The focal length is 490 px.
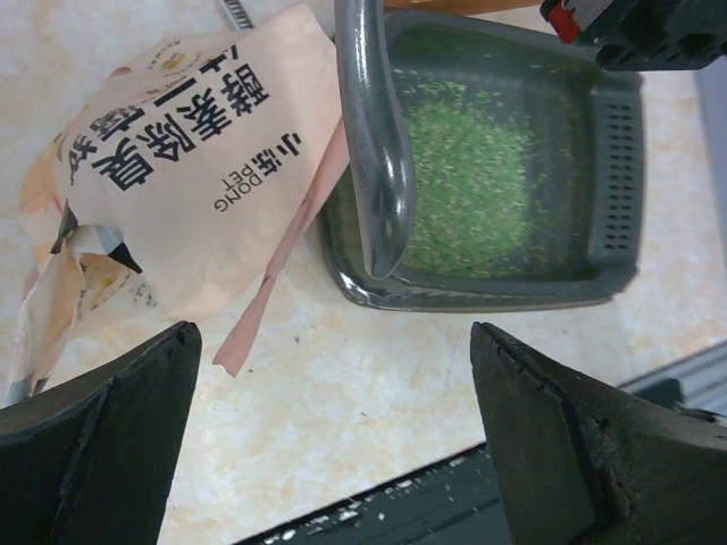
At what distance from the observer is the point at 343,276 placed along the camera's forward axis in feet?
1.357

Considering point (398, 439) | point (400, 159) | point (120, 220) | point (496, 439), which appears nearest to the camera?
point (496, 439)

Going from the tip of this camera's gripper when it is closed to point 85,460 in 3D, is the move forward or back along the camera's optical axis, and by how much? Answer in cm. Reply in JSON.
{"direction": "back", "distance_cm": 7.0}

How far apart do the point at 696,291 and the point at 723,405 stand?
0.518 feet

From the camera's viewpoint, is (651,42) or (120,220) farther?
(120,220)

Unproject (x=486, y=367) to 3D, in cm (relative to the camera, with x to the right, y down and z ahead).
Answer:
(3.4, 2.6, 13.7)

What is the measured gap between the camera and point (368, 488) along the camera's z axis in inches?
19.30

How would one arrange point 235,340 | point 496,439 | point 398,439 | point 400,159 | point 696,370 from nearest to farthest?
1. point 496,439
2. point 400,159
3. point 235,340
4. point 398,439
5. point 696,370

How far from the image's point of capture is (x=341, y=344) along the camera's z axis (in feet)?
1.574

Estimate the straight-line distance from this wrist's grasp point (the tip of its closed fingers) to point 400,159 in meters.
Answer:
0.057

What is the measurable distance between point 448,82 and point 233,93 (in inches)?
12.50

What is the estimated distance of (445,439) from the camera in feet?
1.715

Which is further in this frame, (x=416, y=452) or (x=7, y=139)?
(x=416, y=452)

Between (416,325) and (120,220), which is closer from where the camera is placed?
(120,220)

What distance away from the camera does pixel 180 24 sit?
423mm

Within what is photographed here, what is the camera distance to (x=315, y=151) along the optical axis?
28.4 cm

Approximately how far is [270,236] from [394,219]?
0.130 m

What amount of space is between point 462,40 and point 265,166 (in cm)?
26.5

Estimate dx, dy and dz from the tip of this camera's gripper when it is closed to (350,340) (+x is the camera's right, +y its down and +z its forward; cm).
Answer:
(-0.4, 4.7, 33.4)

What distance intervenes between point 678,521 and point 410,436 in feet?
1.524

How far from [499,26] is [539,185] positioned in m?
0.192

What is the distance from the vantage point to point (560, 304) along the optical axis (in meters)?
0.493

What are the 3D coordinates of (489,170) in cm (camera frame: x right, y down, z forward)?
(13.2, -10.8, 53.0)

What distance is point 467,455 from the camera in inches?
20.94

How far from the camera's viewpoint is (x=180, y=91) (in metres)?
0.249

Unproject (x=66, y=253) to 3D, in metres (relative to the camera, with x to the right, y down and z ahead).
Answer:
(-0.144, -0.009, 0.229)

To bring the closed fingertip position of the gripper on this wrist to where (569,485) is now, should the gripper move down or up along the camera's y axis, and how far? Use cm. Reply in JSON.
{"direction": "down", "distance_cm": 1.9}
